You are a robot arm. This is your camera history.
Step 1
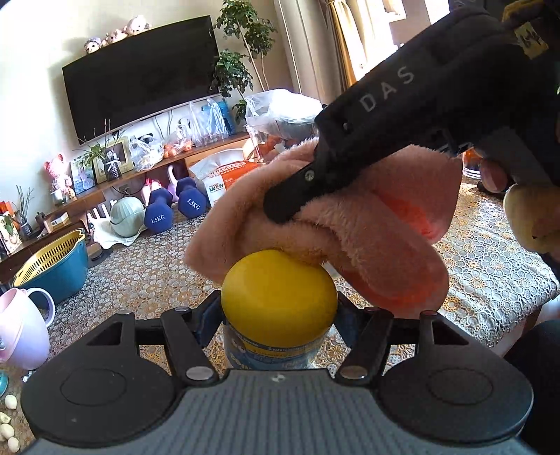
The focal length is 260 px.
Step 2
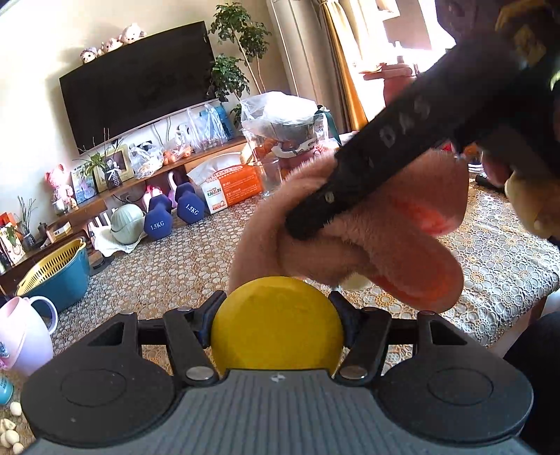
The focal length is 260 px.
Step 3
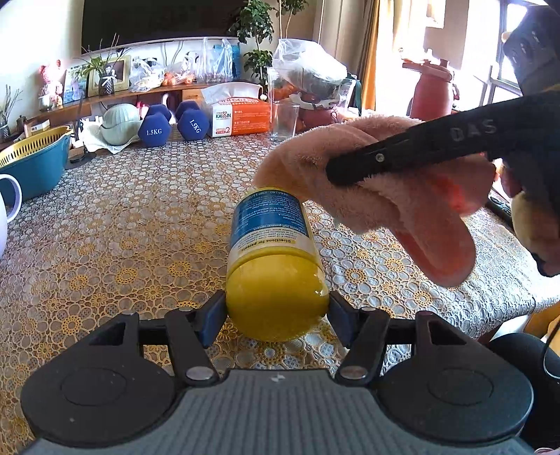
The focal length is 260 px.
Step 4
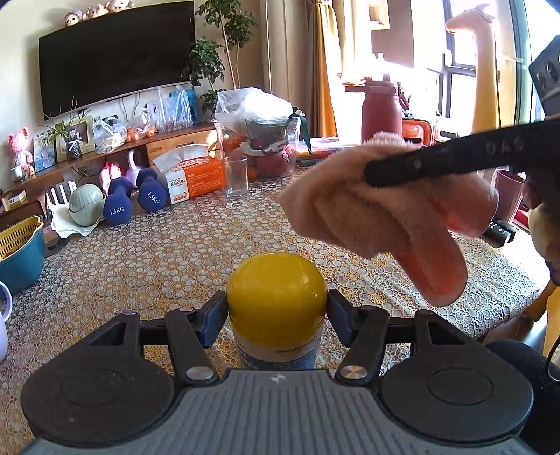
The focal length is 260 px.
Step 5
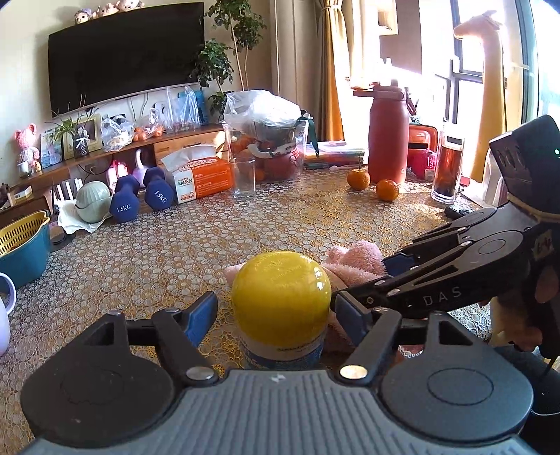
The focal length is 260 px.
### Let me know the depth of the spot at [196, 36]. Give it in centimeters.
138 centimetres.

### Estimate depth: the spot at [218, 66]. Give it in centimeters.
145 centimetres.

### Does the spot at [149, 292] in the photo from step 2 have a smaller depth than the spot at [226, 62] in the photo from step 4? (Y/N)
Y.

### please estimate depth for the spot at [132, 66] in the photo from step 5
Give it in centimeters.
132 centimetres.

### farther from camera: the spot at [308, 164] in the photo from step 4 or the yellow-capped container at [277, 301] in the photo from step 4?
The spot at [308, 164] in the photo from step 4.

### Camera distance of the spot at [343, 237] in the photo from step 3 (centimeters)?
26 centimetres.

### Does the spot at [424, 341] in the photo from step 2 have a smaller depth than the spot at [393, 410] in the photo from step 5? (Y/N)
N.

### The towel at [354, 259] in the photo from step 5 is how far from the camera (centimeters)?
21 centimetres.

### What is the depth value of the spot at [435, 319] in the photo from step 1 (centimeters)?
8 centimetres.

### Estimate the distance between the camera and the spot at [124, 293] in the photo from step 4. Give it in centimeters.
29 centimetres.

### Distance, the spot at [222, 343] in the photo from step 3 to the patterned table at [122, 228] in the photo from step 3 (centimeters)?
17 centimetres.

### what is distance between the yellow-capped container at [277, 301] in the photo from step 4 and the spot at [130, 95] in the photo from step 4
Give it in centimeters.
198 centimetres.

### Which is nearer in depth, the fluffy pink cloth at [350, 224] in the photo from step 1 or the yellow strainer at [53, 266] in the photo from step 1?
The fluffy pink cloth.

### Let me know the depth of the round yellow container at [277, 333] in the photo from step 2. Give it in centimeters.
9 centimetres.

